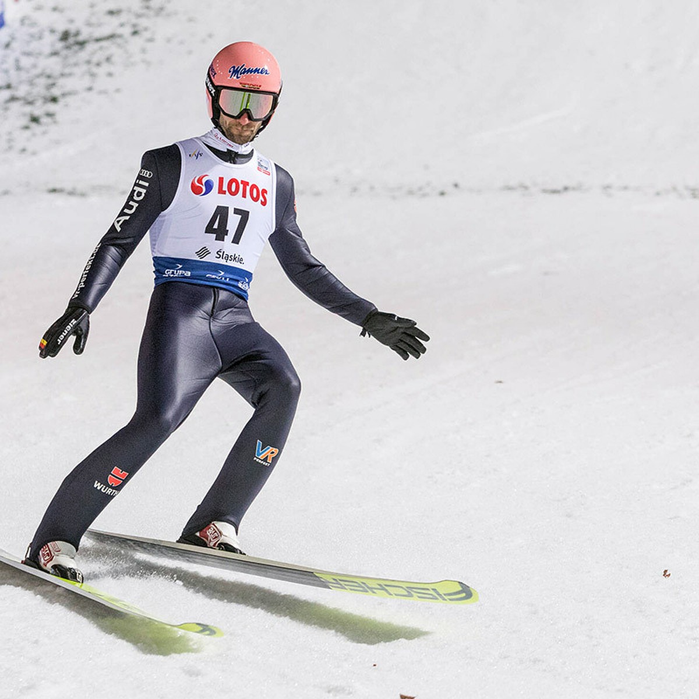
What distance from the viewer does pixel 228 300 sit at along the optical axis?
7496 millimetres

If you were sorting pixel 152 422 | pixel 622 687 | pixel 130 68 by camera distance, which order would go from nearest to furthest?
pixel 622 687 < pixel 152 422 < pixel 130 68

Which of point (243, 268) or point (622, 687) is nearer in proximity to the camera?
point (622, 687)

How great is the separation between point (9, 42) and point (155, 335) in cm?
2954

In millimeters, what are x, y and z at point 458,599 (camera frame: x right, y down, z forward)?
(361, 832, 6391)

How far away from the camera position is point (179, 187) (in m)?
7.22

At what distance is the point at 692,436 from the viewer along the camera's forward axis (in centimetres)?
1049

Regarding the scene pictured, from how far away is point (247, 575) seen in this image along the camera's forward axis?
24.0 ft

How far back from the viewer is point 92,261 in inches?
281

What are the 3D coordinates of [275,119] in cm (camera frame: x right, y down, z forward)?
(-116, -364, 3036)

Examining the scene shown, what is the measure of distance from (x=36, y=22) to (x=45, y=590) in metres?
31.7

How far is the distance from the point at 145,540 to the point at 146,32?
3003 centimetres

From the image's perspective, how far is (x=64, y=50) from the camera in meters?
35.5

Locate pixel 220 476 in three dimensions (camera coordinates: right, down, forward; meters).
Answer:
(-0.50, 0.49, 7.41)

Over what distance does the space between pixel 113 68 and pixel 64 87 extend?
1566mm

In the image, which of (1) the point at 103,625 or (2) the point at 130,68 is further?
(2) the point at 130,68

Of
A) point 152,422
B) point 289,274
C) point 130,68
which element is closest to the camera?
point 152,422

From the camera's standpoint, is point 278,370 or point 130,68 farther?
point 130,68

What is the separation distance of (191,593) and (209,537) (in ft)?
1.24

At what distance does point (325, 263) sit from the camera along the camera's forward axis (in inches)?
770

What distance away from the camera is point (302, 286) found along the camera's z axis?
26.6ft

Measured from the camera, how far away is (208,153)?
24.1 ft

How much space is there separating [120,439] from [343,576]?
3.08ft
